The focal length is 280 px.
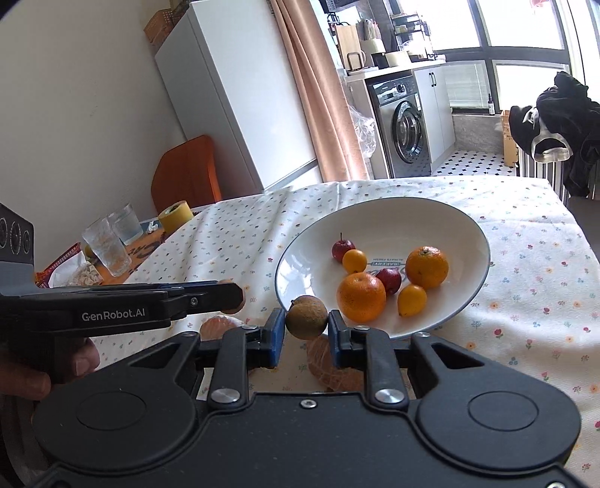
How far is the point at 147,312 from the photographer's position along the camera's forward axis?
120 mm

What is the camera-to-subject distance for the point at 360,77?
4.407 feet

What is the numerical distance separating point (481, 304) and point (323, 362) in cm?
14.7

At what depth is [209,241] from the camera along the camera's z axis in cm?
48.8

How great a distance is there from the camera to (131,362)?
65 millimetres

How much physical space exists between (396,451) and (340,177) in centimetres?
134.3

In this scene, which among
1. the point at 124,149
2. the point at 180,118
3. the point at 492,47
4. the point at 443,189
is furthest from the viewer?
the point at 492,47

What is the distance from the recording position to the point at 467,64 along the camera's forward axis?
73.48 inches

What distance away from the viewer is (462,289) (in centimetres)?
20.4

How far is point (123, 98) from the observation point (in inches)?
40.92

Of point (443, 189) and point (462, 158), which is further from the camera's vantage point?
point (462, 158)

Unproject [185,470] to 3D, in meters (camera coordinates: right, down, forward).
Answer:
(-0.021, 0.038, 0.033)

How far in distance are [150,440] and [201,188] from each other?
1216 millimetres

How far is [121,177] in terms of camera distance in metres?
1.146

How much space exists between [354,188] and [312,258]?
0.719 feet

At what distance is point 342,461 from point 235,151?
1.166m

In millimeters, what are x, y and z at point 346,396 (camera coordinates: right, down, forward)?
(9, 34, 57)

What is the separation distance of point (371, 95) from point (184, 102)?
103.2cm

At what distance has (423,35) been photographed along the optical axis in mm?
1861

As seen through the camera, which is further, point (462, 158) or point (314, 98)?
point (462, 158)

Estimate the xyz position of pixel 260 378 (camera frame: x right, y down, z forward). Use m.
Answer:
(-0.042, 0.115, 0.224)

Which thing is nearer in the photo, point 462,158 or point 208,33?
point 208,33

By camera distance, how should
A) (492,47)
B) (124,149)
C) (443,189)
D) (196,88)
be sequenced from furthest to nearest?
1. (492,47)
2. (124,149)
3. (196,88)
4. (443,189)
